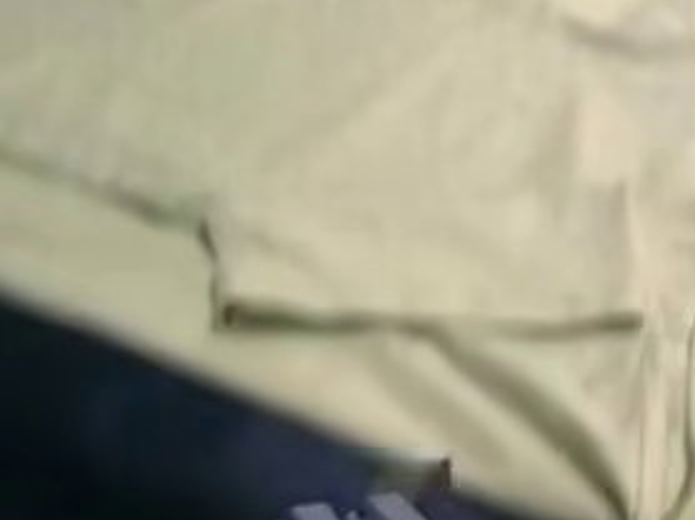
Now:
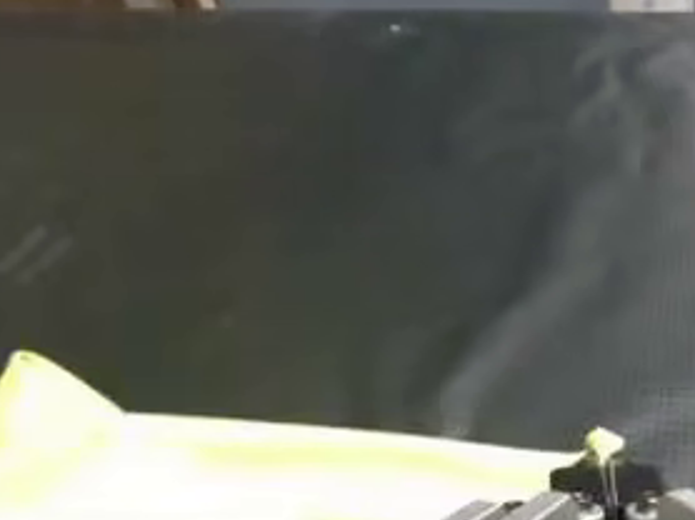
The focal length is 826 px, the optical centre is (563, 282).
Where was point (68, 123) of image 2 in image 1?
out of view
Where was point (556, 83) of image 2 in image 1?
out of view
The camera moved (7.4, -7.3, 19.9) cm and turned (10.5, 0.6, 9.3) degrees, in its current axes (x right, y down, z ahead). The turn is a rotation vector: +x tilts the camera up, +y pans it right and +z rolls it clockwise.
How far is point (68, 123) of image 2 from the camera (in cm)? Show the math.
Same point in image 1: out of view, so can't triangulate
Estimated depth ~ 42.3 cm
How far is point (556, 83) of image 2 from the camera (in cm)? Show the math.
Same point in image 1: out of view, so can't triangulate
Estimated depth ~ 40.4 cm
